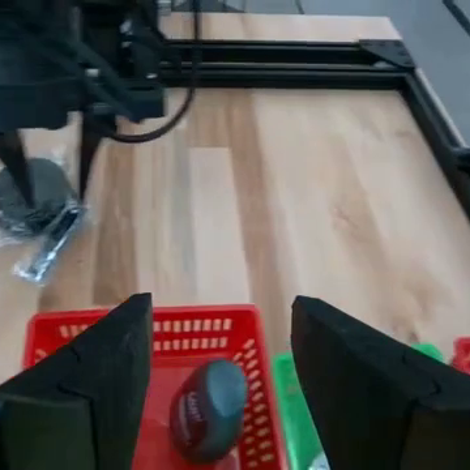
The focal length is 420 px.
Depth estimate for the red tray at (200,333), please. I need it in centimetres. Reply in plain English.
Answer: The camera sees the red tray at (200,333) at a depth of 30.2 cm.
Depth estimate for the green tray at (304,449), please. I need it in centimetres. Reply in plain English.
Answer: The camera sees the green tray at (304,449) at a depth of 28.3 cm.
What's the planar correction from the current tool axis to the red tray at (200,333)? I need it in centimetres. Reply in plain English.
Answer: To center the red tray at (200,333) on the tool axis, the gripper moves 0.2 cm to the right and 11.5 cm down.
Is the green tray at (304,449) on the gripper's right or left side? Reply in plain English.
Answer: Relative to the end effector, the green tray at (304,449) falls on the right.
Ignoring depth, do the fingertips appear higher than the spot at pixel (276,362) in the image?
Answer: Yes.
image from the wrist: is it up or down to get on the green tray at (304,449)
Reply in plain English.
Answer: As shown by the wrist cam, the gripper reaches the green tray at (304,449) in aim by moving down.
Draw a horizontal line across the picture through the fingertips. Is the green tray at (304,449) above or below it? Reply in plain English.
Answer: In the picture, the green tray at (304,449) is below the fingertips.
